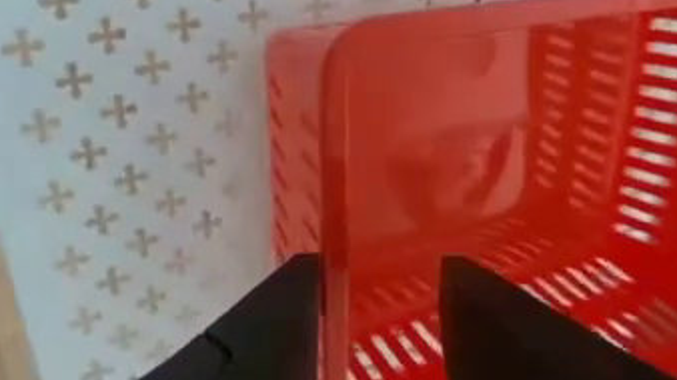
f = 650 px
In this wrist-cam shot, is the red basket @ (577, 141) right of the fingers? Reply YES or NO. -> YES.
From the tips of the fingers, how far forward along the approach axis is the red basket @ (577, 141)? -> 105 millimetres.
